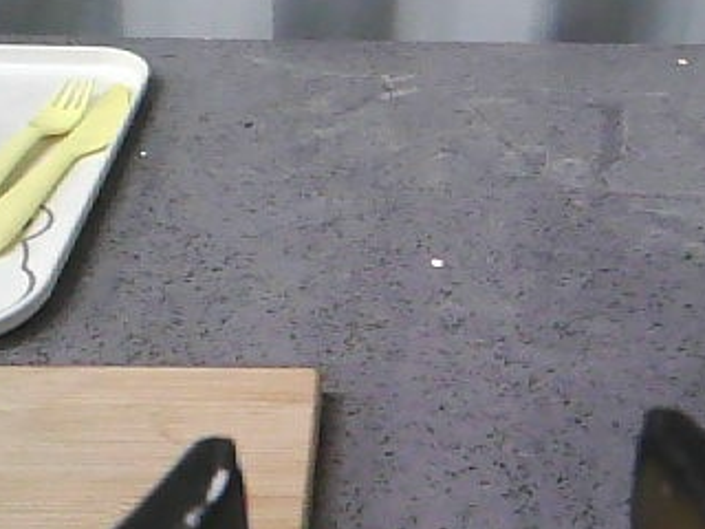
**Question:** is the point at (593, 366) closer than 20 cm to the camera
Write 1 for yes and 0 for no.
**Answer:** 0

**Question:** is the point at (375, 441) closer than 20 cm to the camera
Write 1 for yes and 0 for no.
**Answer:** 0

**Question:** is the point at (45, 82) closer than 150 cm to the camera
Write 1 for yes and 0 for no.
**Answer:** 1

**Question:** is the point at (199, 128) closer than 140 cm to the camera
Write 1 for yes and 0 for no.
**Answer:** 1

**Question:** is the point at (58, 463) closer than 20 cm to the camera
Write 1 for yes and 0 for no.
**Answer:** 0

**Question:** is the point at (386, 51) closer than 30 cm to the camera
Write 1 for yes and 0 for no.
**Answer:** 0

